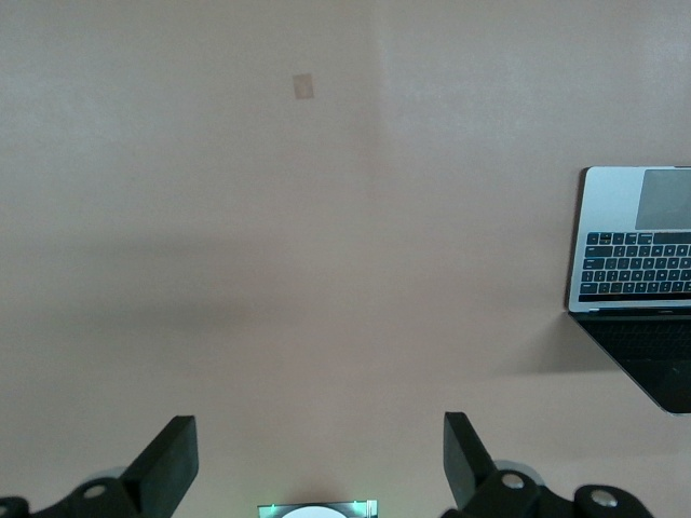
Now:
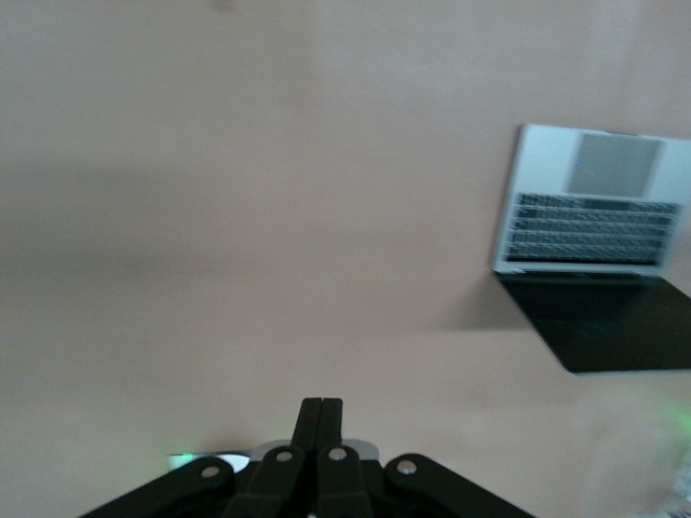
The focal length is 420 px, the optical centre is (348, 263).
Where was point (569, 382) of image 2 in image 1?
[666, 427]
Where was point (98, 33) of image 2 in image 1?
[203, 128]
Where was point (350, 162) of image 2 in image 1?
[420, 216]
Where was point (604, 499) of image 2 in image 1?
out of view
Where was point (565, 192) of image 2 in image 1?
[636, 229]
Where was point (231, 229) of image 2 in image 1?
[313, 285]
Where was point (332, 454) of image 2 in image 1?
on the gripper
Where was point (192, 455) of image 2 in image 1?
[279, 507]
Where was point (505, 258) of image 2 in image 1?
[580, 298]
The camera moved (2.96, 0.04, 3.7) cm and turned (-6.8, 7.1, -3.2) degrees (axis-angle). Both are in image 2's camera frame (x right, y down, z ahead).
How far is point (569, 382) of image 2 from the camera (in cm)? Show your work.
In image 1: (666, 427)
Lens distortion: small
Without the rotation = (666, 427) rotated by (6.8, -7.1, 3.2) degrees = (574, 376)
Disparity in y = 376 - 382 = -6 px, too small to triangulate
Estimated depth ≈ 73.5 cm
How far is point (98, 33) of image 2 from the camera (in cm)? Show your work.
In image 1: (203, 128)
Lens distortion: small
Without the rotation = (203, 128) rotated by (6.8, -7.1, 3.2) degrees = (143, 51)
Disparity in x = 143 - 98 = 45 px
Pixels from centre = 143 - 348 = -205 px
Depth = (focal length · move right - pixels from centre · move ahead) / disparity = (420 · 2.96 - (-205) · 3.7) / 45 = (1243.2 - (-758.5)) / 45 = 2001.7 / 45 = 44.5 cm
